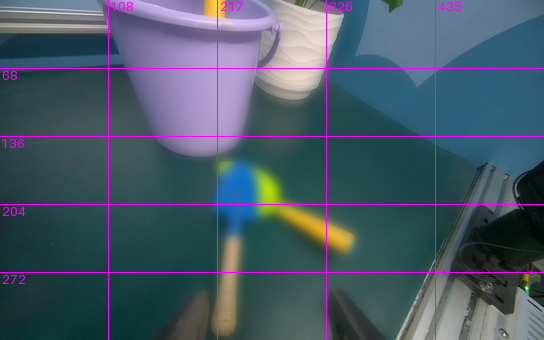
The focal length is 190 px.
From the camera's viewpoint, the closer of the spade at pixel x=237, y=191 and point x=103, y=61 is the spade at pixel x=237, y=191.
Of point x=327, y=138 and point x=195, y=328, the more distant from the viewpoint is point x=327, y=138.
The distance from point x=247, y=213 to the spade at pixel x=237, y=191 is 2.9 centimetres.
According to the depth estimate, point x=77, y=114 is 31.0 centimetres from the camera.
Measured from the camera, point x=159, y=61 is 19.4 centimetres away.
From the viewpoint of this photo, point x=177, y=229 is 22.5 centimetres away.
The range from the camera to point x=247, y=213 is 24.6 centimetres.
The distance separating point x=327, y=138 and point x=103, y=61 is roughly 52.3 centimetres.
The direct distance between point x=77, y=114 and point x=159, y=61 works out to 23.2 centimetres.
